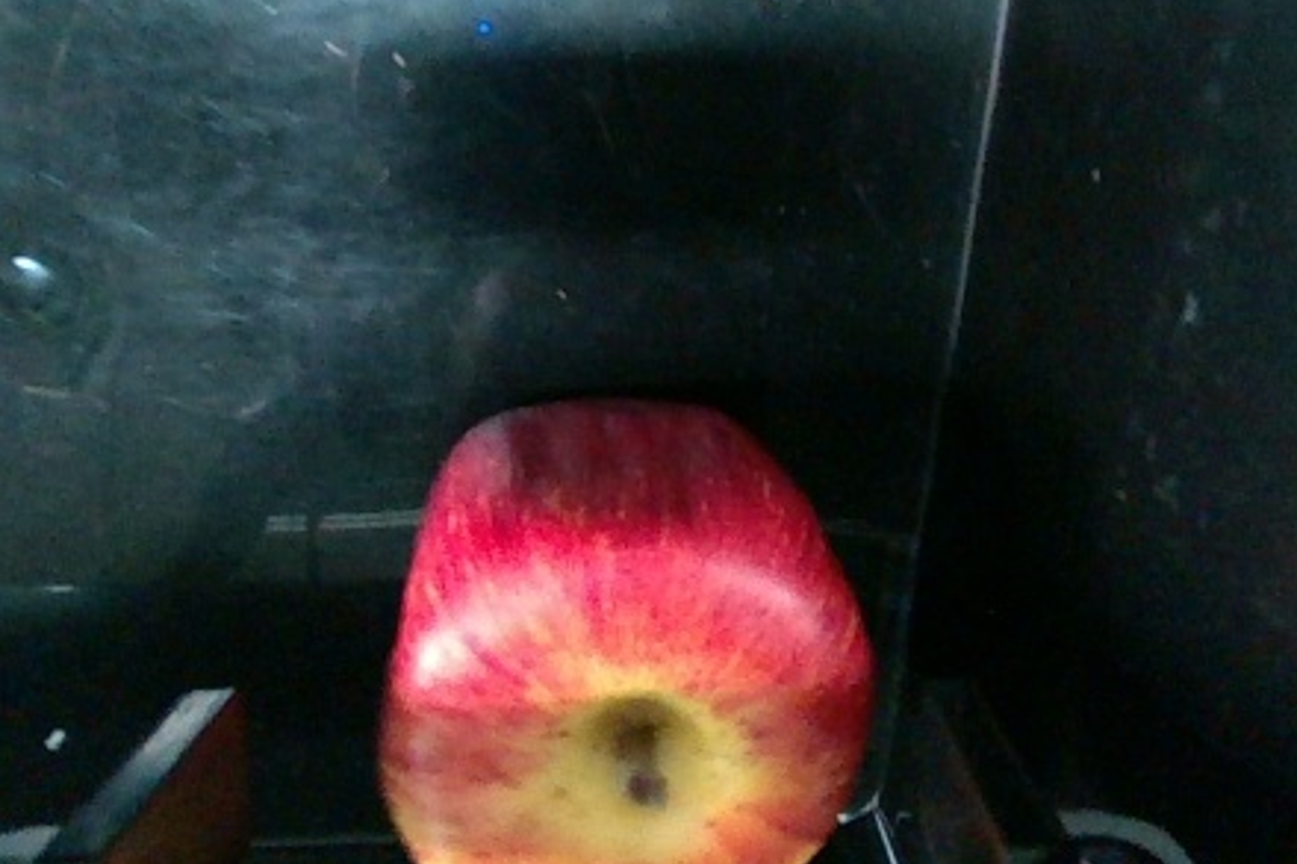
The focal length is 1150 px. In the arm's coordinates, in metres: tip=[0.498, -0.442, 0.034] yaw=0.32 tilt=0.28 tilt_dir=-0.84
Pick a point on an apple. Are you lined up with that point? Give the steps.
Apple: at (626, 723)
Where the gripper would land: (591, 710)
Error right in the picture ≈ 0.004 m
Error up in the picture ≈ 0.012 m
Picture right, in the arm's axes = (cos(yaw), sin(yaw)) = (cos(0.32), sin(0.32)) = (0.949, 0.315)
Picture up, in the arm's axes = (-sin(yaw), cos(yaw)) = (-0.315, 0.949)
Move = error right * picture right + error up * picture up = 0.004 * (0.949, 0.315) + 0.012 * (-0.315, 0.949) = (0.000, 0.013) m
New position = tip + move = (0.498, -0.442) + (0.000, 0.013) = (0.498, -0.429) m
Length of the move = sqrt(0.000^2 + 0.013^2) = 0.013 m
Lined up (within 0.02 m)? 0.013 < 0.02, so yes
